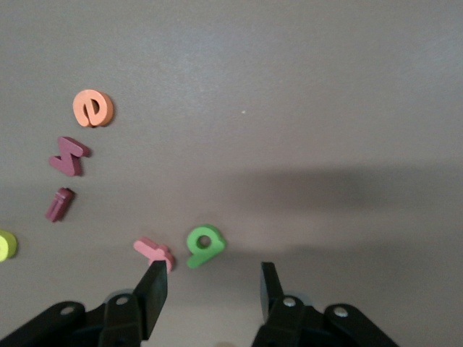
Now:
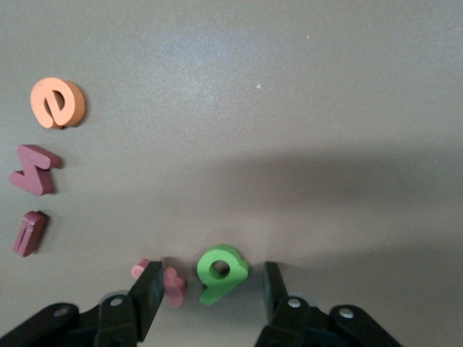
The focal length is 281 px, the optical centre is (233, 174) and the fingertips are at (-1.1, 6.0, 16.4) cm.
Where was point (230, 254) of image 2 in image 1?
[212, 232]
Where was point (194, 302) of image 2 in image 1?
[182, 265]
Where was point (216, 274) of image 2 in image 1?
[201, 245]
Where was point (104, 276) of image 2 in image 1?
[114, 243]
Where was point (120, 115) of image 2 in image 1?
[139, 121]
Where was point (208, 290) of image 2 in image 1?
[194, 257]
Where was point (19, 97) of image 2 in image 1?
[63, 101]
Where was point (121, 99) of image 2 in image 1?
[141, 110]
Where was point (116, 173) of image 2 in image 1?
[131, 165]
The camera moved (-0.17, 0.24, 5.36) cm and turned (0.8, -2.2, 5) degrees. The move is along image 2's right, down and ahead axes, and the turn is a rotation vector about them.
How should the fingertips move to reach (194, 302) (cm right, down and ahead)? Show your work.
Match in image 1: (182, 265)
Lens distortion: small
With the camera's turn undone = (182, 265) rotated by (-0.8, 2.2, -5) degrees = (201, 272)
Parallax in y = 272 - 302 = -30 px
Pixels from centre = 272 - 174 = 98 px
Depth = (focal length × move down - pixels from centre × move ahead) / parallax = (281 × 0.24 - 98 × 5.36) / (-30) = (67.44 - 525.28) / (-30) = -457.84 / (-30) = 15.3 cm
Right of the camera = (x - centre x) × depth / focal length = (194 - 233) × 15.3 / 281 = -2.1 cm
Down from the camera = (y - centre y) × depth / focal length = (302 - 174) × 15.3 / 281 = 7.0 cm
Offset = (right, down, depth) - fingertips = (-2.1, 7.0, 15.3) - (-1.1, 6.0, 16.4) = (-1.0, 1.0, -1.1) cm
Between the fingers? yes
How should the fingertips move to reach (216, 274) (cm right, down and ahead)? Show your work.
Match in image 1: (201, 245)
Lens distortion: small
With the camera's turn undone = (201, 245) rotated by (-0.8, 2.2, -5) degrees = (218, 251)
Parallax in y = 251 - 274 = -23 px
Pixels from centre = 251 - 174 = 77 px
Depth = (focal length × move down - pixels from centre × move ahead) / parallax = (281 × 0.24 - 77 × 5.36) / (-23) = (67.44 - 412.72) / (-23) = -345.28 / (-23) = 15.0 cm
Right of the camera = (x - centre x) × depth / focal length = (216 - 233) × 15.0 / 281 = -0.9 cm
Down from the camera = (y - centre y) × depth / focal length = (274 - 174) × 15.0 / 281 = 5.3 cm
Offset = (right, down, depth) - fingertips = (-0.9, 5.3, 15.0) - (-1.1, 6.0, 16.4) = (0.2, -0.7, -1.4) cm
Between the fingers? yes
